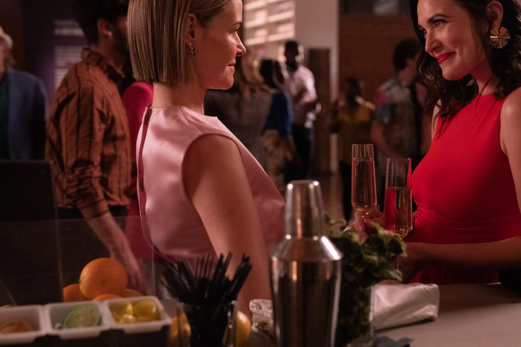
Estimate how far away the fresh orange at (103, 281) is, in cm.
156.5
